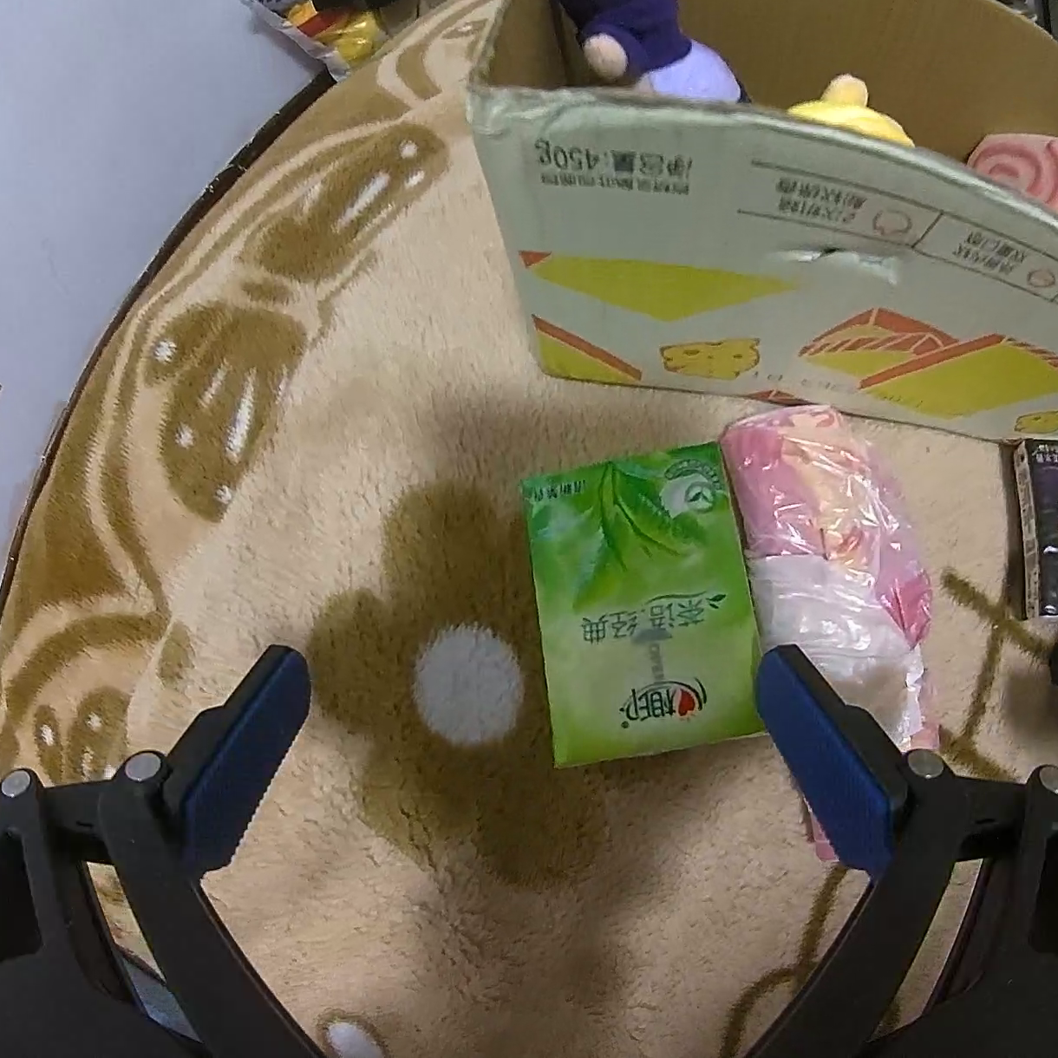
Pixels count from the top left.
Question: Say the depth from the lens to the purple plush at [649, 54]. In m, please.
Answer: Around 0.105 metres.

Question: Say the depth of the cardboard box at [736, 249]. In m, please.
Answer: Around 0.088 metres.

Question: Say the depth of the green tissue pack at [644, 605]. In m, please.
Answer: Around 0.119 metres.

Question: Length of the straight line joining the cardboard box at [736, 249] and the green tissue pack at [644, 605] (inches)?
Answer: Roughly 3.1 inches in a straight line.

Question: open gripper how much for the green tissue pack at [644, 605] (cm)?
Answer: 5.0 centimetres, roughly.

